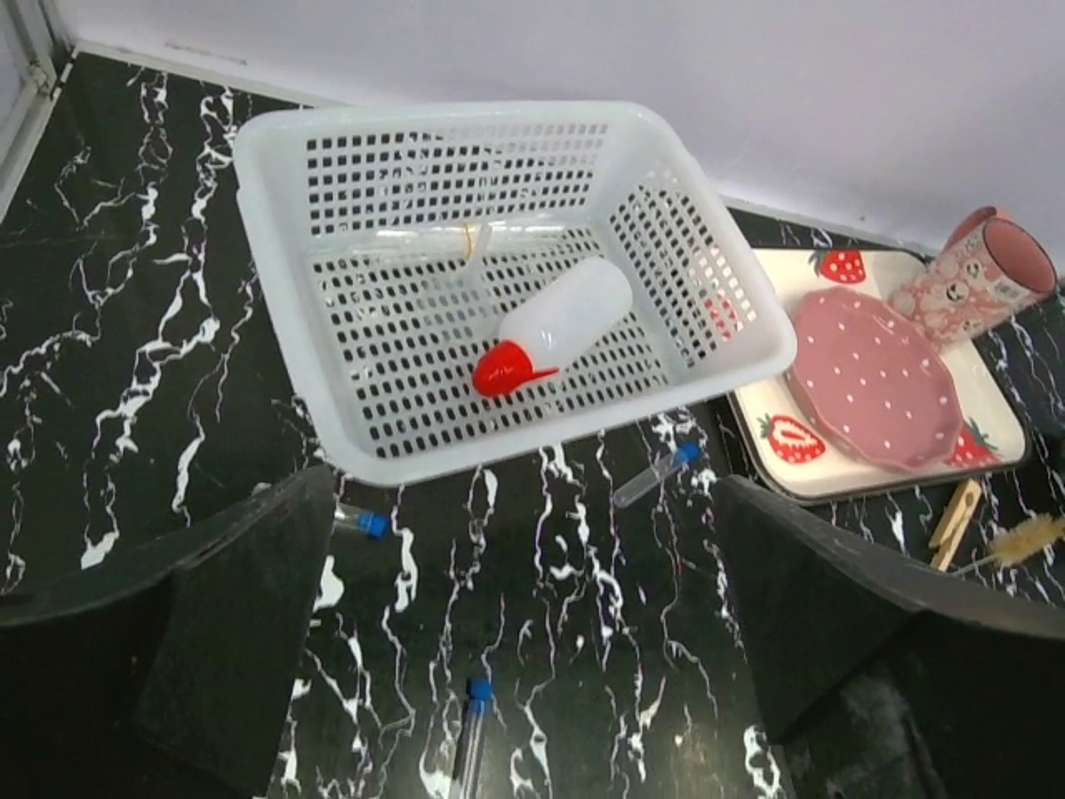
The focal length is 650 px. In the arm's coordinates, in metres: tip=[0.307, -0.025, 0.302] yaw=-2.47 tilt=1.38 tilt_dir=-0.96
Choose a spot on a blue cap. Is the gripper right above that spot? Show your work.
Blue cap: pixel (478, 689)
Going straight down, the gripper lands at: (383, 658)
Offset right in the image ≈ 0.058 m
Offset up in the image ≈ -0.017 m
Image right, in the arm's axes = (cos(yaw), sin(yaw)) = (cos(-2.47), sin(-2.47)) = (-0.783, -0.622)
Image up, in the arm's axes = (-sin(yaw), cos(yaw)) = (0.622, -0.783)
Move = offset right × image right + offset up × image up = 0.058 × (-0.783, -0.622) + (-0.017) × (0.622, -0.783) = (-0.056, -0.023) m
New position = tip + move = (0.307, -0.025) + (-0.056, -0.023) = (0.251, -0.048) m
Length of the move = √((-0.056)² + (-0.023)²) = 0.061 m
Lined up (within 0.02 m)? 0.061 ≥ 0.02, so no
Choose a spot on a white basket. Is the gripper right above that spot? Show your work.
White basket: pixel (368, 203)
Going straight down, the gripper lands at: (383, 658)
Offset right in the image ≈ -0.055 m
Offset up in the image ≈ 0.316 m
Image right, in the arm's axes = (cos(yaw), sin(yaw)) = (cos(-2.47), sin(-2.47)) = (-0.783, -0.622)
Image up, in the arm's axes = (-sin(yaw), cos(yaw)) = (0.622, -0.783)
Move = offset right × image right + offset up × image up = -0.055 × (-0.783, -0.622) + 0.316 × (0.622, -0.783) = (0.240, -0.213) m
New position = tip + move = (0.307, -0.025) + (0.240, -0.213) = (0.547, -0.238) m
Length of the move = √(0.240² + (-0.213)²) = 0.321 m
Lined up (within 0.02 m)? 0.321 ≥ 0.02, so no
